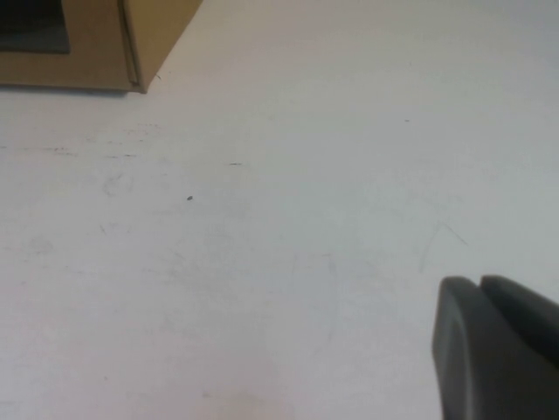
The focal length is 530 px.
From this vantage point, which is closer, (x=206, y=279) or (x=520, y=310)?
(x=520, y=310)

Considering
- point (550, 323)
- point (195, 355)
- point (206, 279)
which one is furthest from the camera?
point (206, 279)

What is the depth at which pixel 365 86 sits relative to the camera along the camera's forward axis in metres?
0.454

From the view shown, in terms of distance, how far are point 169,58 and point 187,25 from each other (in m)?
0.076

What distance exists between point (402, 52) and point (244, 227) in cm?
28.1

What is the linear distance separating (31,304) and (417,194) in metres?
0.237

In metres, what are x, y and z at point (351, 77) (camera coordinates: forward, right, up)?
(0.468, 0.070, 0.122)

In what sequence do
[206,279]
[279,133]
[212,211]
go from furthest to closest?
1. [279,133]
2. [212,211]
3. [206,279]

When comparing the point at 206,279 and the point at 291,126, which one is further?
the point at 291,126

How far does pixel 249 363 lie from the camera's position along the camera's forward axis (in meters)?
0.249

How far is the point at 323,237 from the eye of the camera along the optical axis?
313mm

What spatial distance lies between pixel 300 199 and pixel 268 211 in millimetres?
23

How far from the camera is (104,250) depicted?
0.308 m

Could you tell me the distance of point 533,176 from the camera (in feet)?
1.164

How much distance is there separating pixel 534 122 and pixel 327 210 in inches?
7.62

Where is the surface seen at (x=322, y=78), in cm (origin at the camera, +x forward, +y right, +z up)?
(46.7, 4.4, 12.2)

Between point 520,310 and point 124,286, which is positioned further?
point 124,286

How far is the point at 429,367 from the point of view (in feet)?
0.809

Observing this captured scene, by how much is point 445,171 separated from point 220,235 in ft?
0.530

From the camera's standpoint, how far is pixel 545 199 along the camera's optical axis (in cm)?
33.6

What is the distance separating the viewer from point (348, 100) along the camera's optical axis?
43.8 centimetres

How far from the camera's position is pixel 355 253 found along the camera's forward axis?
0.995 ft

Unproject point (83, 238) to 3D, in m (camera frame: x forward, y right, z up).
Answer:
(0.316, -0.113, -0.013)
